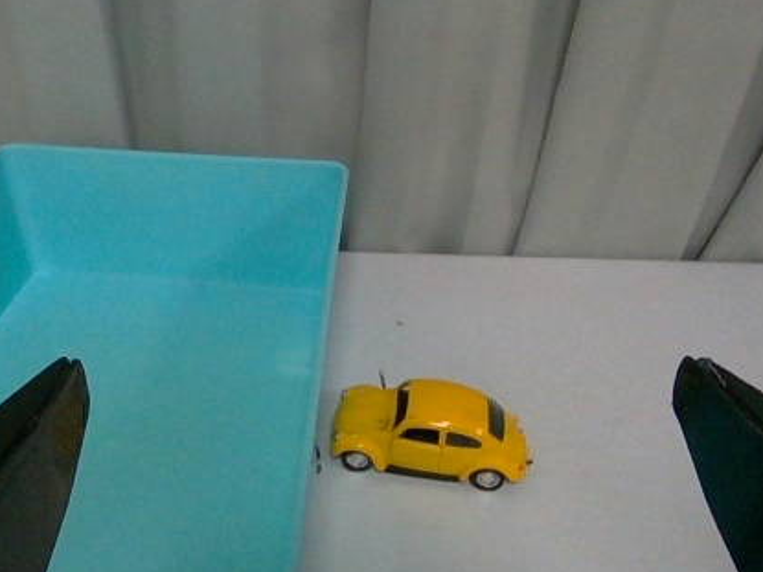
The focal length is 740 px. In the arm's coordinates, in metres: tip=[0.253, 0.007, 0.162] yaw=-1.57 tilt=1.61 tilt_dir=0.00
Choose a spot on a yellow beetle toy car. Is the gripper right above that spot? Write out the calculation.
Yellow beetle toy car: at (442, 429)
Spot straight below the gripper: below the picture
Gap right in the picture ≈ 0.068 m
Gap up in the picture ≈ 0.200 m
Picture right, in the arm's axes = (cos(yaw), sin(yaw)) = (cos(-1.57), sin(-1.57)) = (0.001, -1.000)
Picture up, in the arm's axes = (-sin(yaw), cos(yaw)) = (1.000, 0.001)
Move = gap right * picture right + gap up * picture up = 0.068 * (0.001, -1.000) + 0.200 * (1.000, 0.001) = (0.200, -0.068) m
Target = tip + move = (0.253, 0.007) + (0.200, -0.068) = (0.453, -0.061) m
Distance to move = sqrt(0.200^2 + (-0.068)^2) = 0.211 m
Lined up (within 0.02 m)? 0.211 >= 0.02, so no
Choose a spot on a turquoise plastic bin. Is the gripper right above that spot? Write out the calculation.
Turquoise plastic bin: at (168, 271)
Spot straight below the gripper: below the picture
Gap right in the picture ≈ -0.101 m
Gap up in the picture ≈ 0.375 m
Picture right, in the arm's axes = (cos(yaw), sin(yaw)) = (cos(-1.57), sin(-1.57)) = (0.001, -1.000)
Picture up, in the arm's axes = (-sin(yaw), cos(yaw)) = (1.000, 0.001)
Move = gap right * picture right + gap up * picture up = -0.101 * (0.001, -1.000) + 0.375 * (1.000, 0.001) = (0.375, 0.101) m
Target = tip + move = (0.253, 0.007) + (0.375, 0.101) = (0.628, 0.108) m
Distance to move = sqrt(0.375^2 + 0.101^2) = 0.388 m
Lined up (within 0.02 m)? 0.388 >= 0.02, so no
